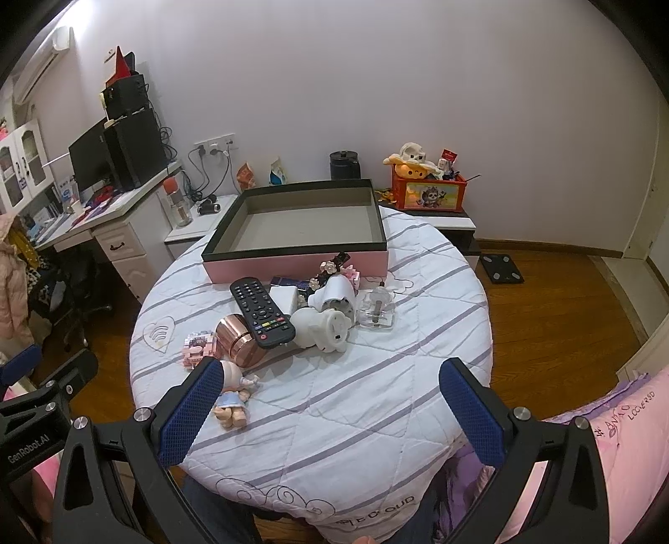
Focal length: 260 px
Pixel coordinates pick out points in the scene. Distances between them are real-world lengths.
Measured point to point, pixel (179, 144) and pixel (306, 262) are 51.3 in apart.
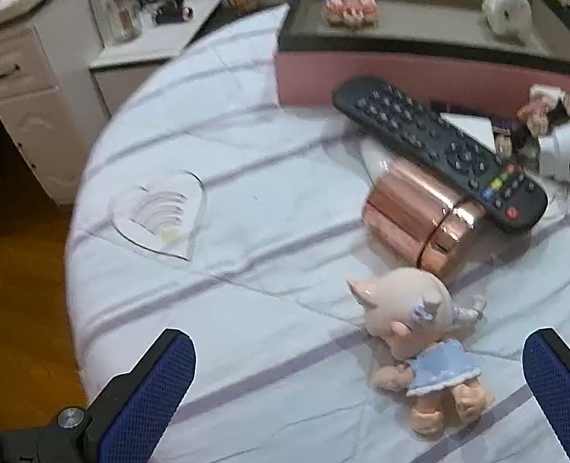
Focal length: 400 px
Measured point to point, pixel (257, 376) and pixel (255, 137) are 6.3 in apart.
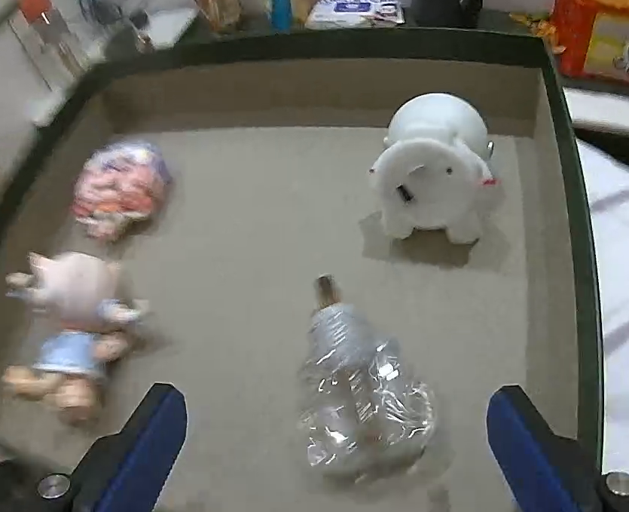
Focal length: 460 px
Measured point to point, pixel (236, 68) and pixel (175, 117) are 2.3 in apart.
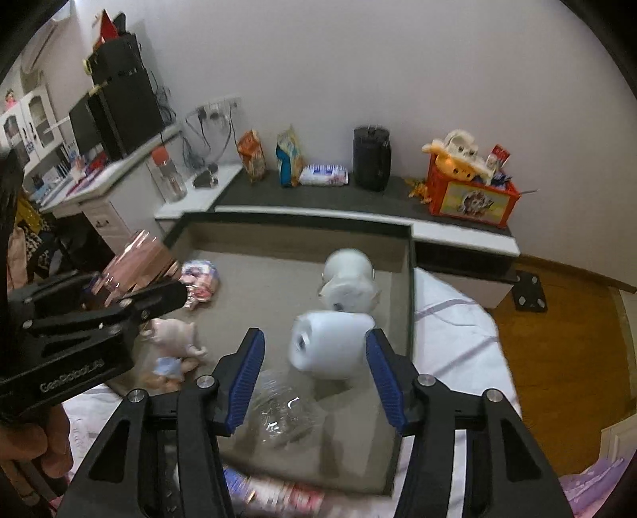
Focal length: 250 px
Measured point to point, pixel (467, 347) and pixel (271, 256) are 9.3 in apart.
